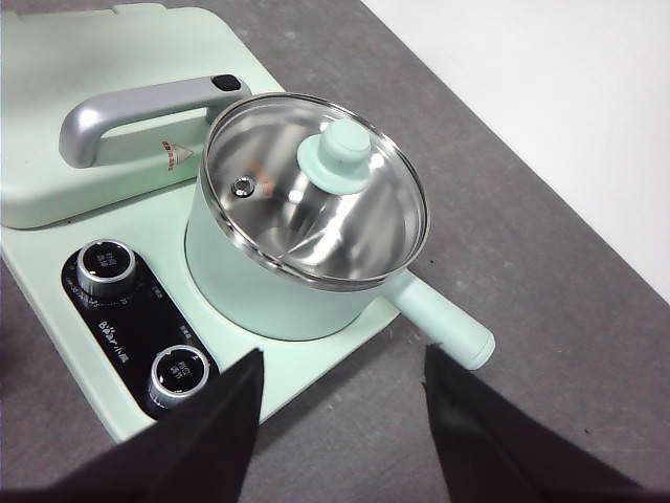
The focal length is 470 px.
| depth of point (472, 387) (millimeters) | 97 |
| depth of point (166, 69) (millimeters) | 390 |
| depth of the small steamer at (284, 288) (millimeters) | 281 |
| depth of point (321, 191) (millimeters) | 301 |
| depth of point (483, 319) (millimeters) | 498 |
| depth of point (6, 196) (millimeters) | 285 |
